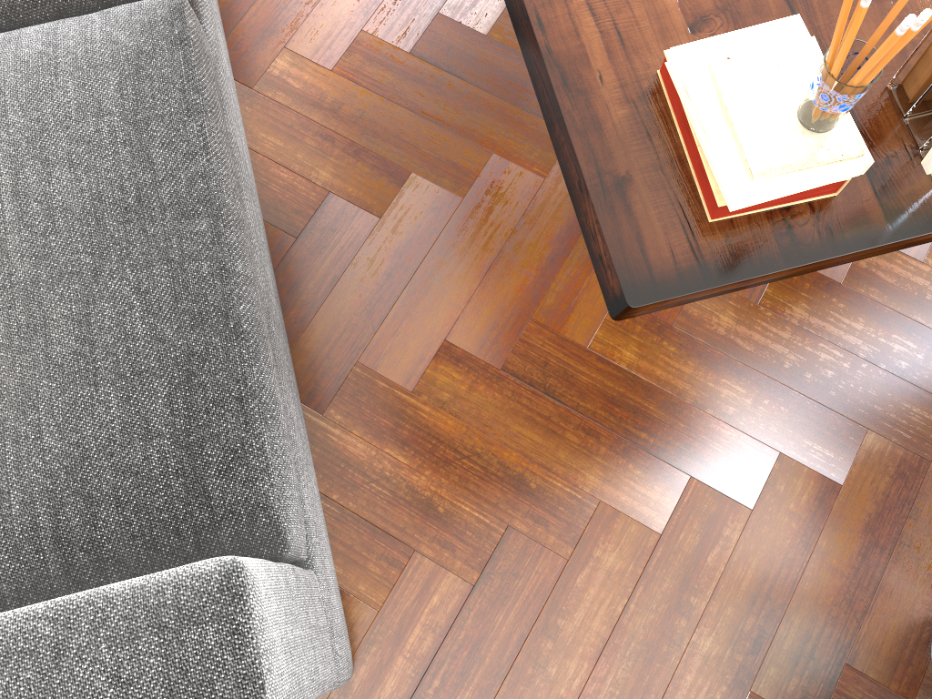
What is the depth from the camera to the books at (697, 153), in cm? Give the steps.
Edge pixels: (658, 70), (842, 190)
Physical span across the line of sight: about 26.3 cm
Span in the image = sqrt((842 - 658)^2 + (190 - 70)^2) = 220 px
Focal length: about 810 px
Distance from the camera = focal length * physical span / span in the image = 810 * 26.3 / 220 = 96.8 cm
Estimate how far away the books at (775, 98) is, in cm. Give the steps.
Edge pixels: (761, 44), (810, 168)
Physical span across the line of sight: about 15.1 cm
Span in the image = sqrt((810 - 761)^2 + (168 - 44)^2) = 133 px
Distance from the camera = focal length * physical span / span in the image = 810 * 15.1 / 133 = 92.0 cm
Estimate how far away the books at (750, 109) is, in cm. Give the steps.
Edge pixels: (736, 30), (797, 194)
Physical span across the line of sight: about 20.2 cm
Span in the image = sqrt((797 - 736)^2 + (194 - 30)^2) = 175 px
Distance from the camera = focal length * physical span / span in the image = 810 * 20.2 / 175 = 93.5 cm
